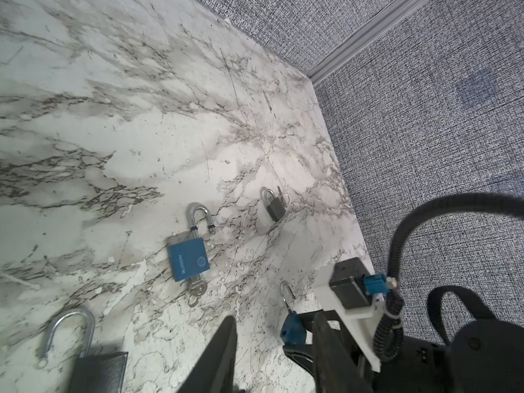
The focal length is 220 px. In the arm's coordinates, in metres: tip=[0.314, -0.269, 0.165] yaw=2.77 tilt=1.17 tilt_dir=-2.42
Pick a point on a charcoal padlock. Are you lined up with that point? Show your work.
Charcoal padlock: at (99, 371)
Where the gripper would land, going straight down: (271, 328)
Gap right in the image ~ -0.021 m
Gap up in the image ~ -0.024 m
Image right, in the arm's axes = (cos(yaw), sin(yaw)) = (cos(2.77), sin(2.77)) = (-0.932, 0.363)
Image up, in the arm's axes = (-sin(yaw), cos(yaw)) = (-0.363, -0.932)
Move = gap right * image right + gap up * image up = -0.021 * (-0.932, 0.363) + (-0.024) * (-0.363, -0.932) = (0.028, 0.015) m
Target = tip + move = (0.314, -0.269) + (0.028, 0.015) = (0.342, -0.254) m
Length of the move = sqrt(0.028**2 + 0.015**2) = 0.032 m
Lined up (within 0.02 m)? 0.032 >= 0.02, so no
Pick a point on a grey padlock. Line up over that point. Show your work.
Grey padlock: at (275, 205)
Where the gripper would land, going straight down: (271, 328)
Gap right in the image ~ 0.167 m
Gap up in the image ~ 0.168 m
Image right, in the arm's axes = (cos(yaw), sin(yaw)) = (cos(2.77), sin(2.77)) = (-0.932, 0.363)
Image up, in the arm's axes = (-sin(yaw), cos(yaw)) = (-0.363, -0.932)
Move = gap right * image right + gap up * image up = 0.167 * (-0.932, 0.363) + 0.168 * (-0.363, -0.932) = (-0.217, -0.096) m
Target = tip + move = (0.314, -0.269) + (-0.217, -0.096) = (0.097, -0.365) m
Length of the move = sqrt((-0.217)**2 + (-0.096)**2) = 0.237 m
Lined up already (within 0.02 m)? 0.237 >= 0.02, so no
